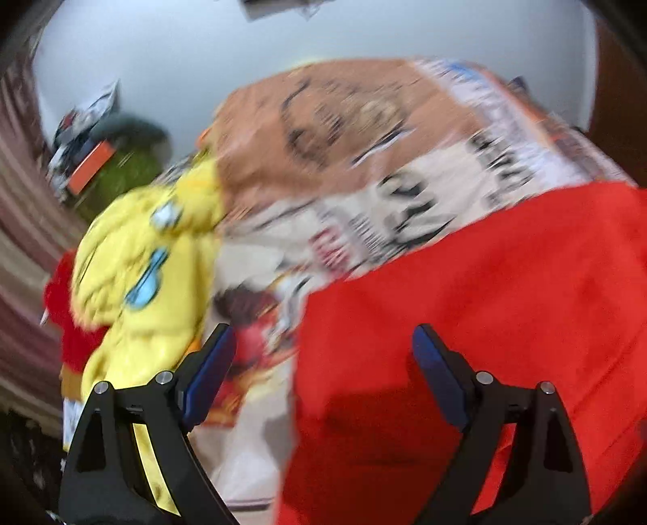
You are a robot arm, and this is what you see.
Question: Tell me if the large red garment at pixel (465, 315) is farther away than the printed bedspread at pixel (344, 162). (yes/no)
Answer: no

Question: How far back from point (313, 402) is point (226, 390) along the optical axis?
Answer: The gap is 0.044 m.

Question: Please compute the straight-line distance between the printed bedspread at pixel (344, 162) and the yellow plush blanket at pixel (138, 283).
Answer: Around 0.316 m, point to point.

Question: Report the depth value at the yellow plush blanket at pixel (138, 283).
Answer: Roughly 0.196 m from the viewpoint.

